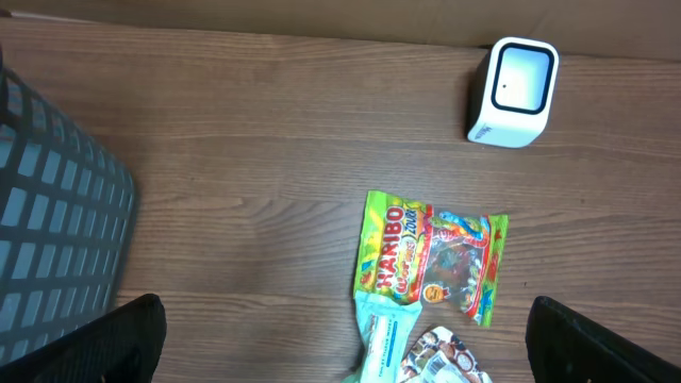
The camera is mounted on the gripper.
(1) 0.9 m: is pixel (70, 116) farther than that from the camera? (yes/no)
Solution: no
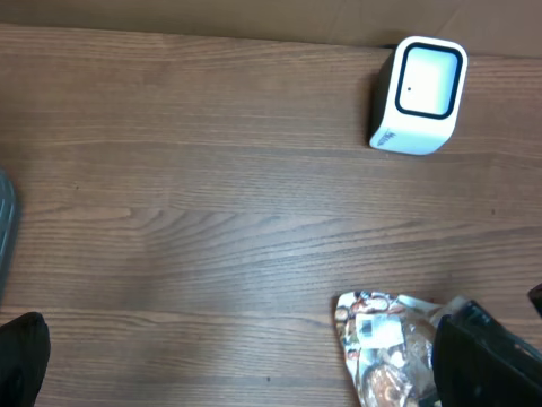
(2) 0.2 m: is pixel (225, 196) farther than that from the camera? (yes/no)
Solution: yes
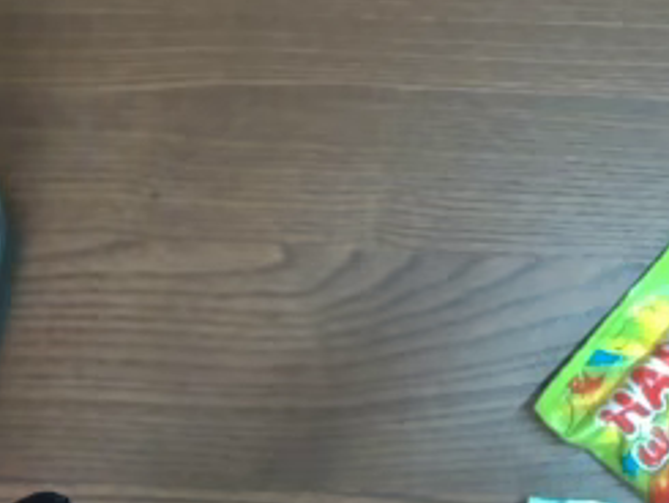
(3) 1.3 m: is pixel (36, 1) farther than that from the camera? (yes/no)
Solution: no
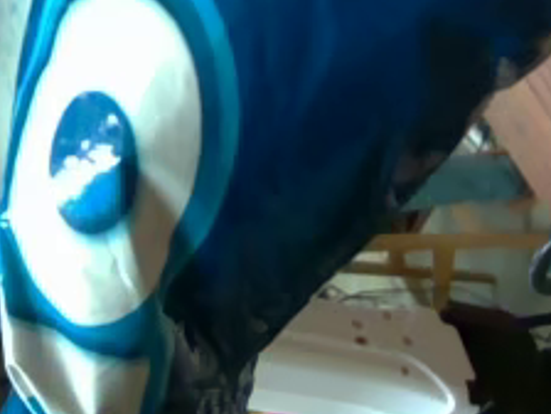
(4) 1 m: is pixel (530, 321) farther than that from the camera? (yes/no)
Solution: no
